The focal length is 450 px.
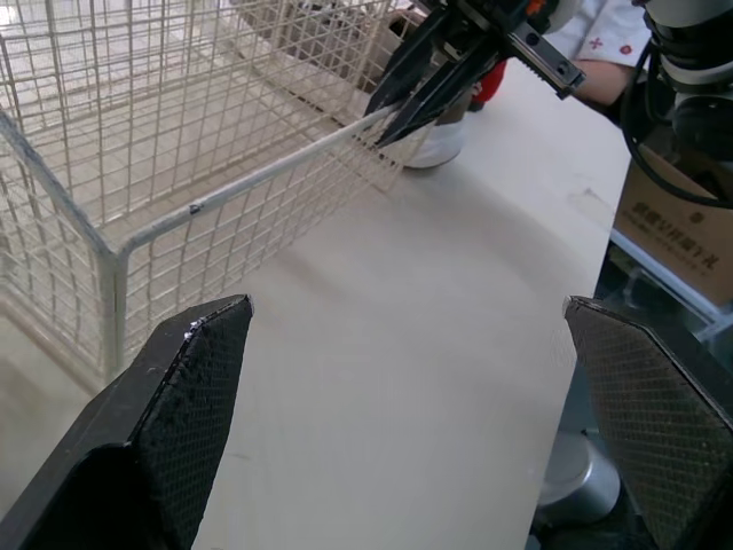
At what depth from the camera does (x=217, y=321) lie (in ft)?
0.26

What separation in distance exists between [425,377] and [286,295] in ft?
0.31

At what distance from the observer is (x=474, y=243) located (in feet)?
1.21

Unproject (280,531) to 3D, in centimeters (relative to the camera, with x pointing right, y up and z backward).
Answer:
(-3.8, -11.0, -19.1)

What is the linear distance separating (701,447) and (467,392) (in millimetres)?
219

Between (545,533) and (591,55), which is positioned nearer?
(545,533)

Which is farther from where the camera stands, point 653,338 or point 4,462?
point 4,462

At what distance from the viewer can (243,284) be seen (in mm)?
259

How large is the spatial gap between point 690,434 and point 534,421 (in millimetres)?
236

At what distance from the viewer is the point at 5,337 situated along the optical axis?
0.20 meters

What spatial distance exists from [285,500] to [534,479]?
0.475ft

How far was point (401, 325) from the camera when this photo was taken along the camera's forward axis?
285 mm

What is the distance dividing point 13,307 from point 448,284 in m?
0.25

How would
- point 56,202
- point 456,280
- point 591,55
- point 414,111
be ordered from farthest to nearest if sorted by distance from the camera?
point 591,55, point 456,280, point 414,111, point 56,202

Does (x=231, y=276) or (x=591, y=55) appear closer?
(x=231, y=276)

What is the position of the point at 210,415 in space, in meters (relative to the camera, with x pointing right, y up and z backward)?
(-0.026, -0.024, -0.075)

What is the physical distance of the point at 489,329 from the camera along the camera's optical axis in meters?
0.31

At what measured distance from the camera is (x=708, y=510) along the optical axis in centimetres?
6.1

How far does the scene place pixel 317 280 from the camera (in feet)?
0.93

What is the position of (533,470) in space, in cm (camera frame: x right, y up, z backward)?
(9.6, -11.4, -25.9)

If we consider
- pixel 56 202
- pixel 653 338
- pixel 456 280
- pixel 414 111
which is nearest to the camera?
pixel 653 338

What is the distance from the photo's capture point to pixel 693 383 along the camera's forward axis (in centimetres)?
6.3

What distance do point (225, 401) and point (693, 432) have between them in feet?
0.24
